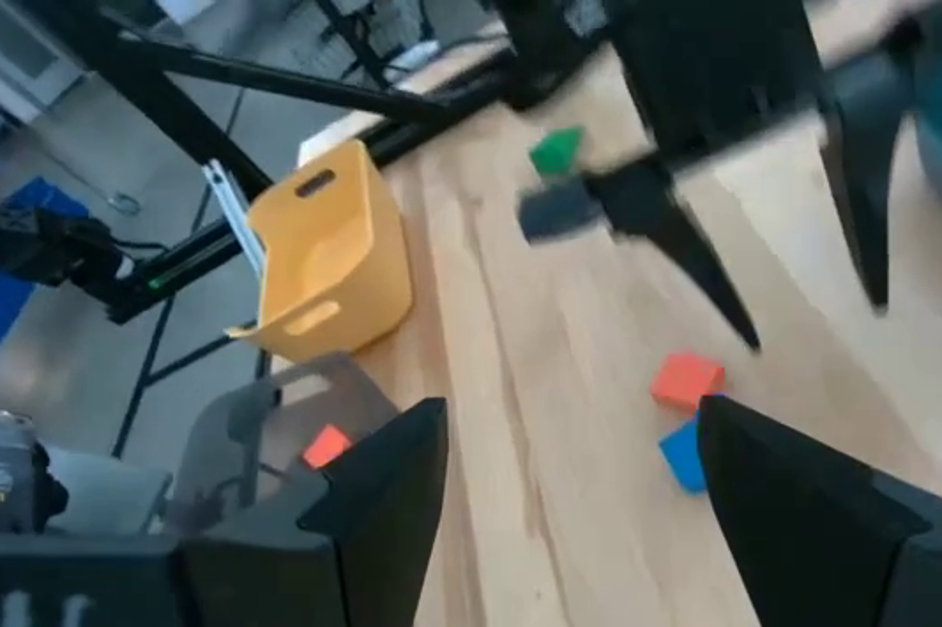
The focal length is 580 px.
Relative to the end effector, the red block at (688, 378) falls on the right.
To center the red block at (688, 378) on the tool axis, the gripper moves 87 mm to the right and 86 mm down.
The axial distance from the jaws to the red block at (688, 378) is 193 mm.
